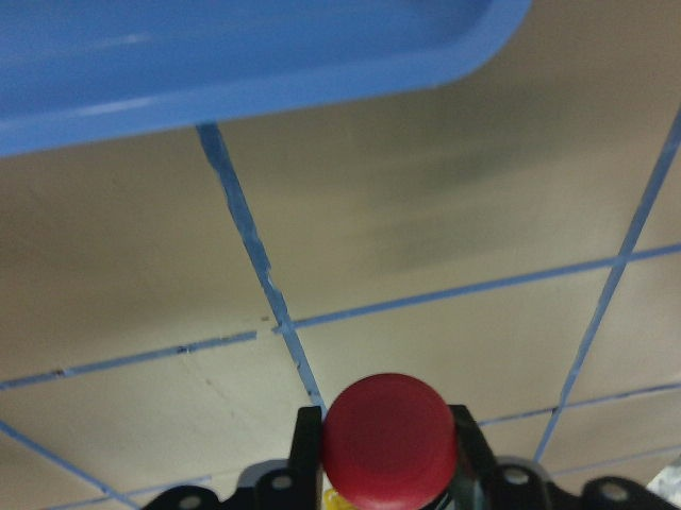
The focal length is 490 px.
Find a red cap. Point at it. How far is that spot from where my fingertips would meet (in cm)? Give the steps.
Where the fingertips would meet: pixel (381, 433), depth ≈ 16.0 cm
Red cap: pixel (388, 454), depth ≈ 12.6 cm
Ahead = object depth - fingertip depth = 12.6 - 16.0 = -3.4 cm
Right of the fingertips ≈ -0.1 cm
Down from the fingertips ≈ -0.7 cm
Straight-line distance = √(ahead² + right² + down²) = √((-3.4)² + (-0.1)² + (-0.7)²) = 3.5 cm
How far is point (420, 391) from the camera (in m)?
0.14
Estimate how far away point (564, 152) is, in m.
0.25
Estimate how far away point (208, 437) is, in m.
0.44
